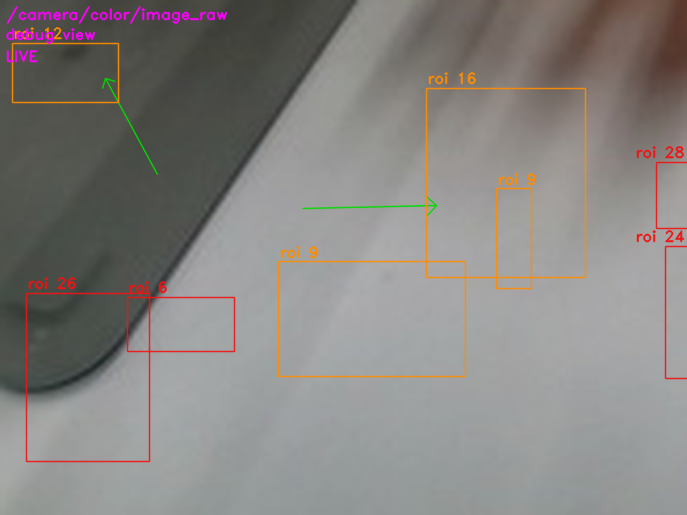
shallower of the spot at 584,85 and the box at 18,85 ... The box at 18,85
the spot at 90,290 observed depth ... 185 millimetres
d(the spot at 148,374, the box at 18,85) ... 69 millimetres
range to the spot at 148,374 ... 192 millimetres
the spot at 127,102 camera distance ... 183 millimetres
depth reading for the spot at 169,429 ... 182 millimetres
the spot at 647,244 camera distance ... 192 millimetres
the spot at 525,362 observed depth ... 179 millimetres
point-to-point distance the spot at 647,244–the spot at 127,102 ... 109 millimetres
